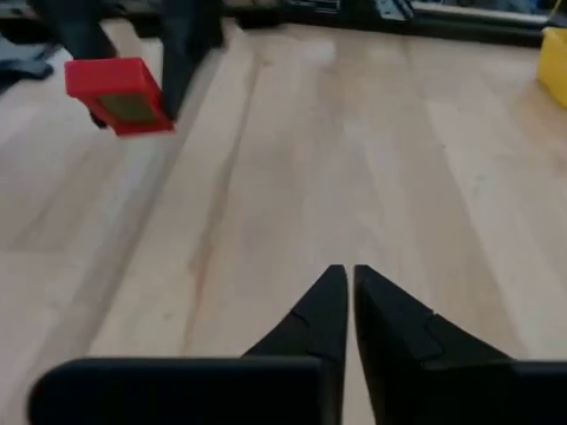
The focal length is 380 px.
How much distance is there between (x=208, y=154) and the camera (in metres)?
0.328

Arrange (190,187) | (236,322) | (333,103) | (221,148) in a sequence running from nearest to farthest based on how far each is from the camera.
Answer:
(236,322), (190,187), (221,148), (333,103)

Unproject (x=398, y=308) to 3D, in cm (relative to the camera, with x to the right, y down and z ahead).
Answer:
(2.3, 1.9, 7.4)

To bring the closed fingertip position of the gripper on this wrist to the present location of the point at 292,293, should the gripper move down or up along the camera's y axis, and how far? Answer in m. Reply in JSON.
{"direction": "down", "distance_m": 0.030}

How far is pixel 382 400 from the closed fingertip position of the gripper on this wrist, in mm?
38

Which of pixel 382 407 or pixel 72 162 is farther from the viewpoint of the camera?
pixel 72 162

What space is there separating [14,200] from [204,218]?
0.133 meters

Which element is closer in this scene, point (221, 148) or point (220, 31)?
point (220, 31)

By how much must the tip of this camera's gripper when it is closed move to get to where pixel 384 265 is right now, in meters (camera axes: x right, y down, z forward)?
(0.048, 0.016, 0.140)

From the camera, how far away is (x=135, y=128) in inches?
8.70

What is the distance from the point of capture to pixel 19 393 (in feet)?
0.606

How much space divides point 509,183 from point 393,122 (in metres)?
0.125

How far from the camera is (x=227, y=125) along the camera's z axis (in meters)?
0.362

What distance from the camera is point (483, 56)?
0.530 meters

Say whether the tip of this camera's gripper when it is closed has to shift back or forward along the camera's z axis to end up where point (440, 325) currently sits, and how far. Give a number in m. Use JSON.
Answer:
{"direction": "back", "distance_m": 0.041}

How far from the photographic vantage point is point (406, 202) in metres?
0.294

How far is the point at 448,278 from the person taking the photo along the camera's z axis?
9.53 inches

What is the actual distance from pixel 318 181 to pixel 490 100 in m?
0.266

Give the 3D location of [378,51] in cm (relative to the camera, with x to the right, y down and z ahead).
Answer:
(13.1, -22.2, 51.7)

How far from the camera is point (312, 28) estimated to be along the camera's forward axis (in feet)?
1.843

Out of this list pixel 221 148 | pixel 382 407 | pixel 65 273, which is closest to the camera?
pixel 382 407

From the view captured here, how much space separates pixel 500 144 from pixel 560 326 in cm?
20.4

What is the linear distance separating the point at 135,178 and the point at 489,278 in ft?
0.871

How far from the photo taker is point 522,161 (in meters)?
0.343

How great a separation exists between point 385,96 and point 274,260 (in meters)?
0.267

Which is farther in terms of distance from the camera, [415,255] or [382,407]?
[415,255]

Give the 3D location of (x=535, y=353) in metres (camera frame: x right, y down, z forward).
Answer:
(0.143, 0.080, 0.205)
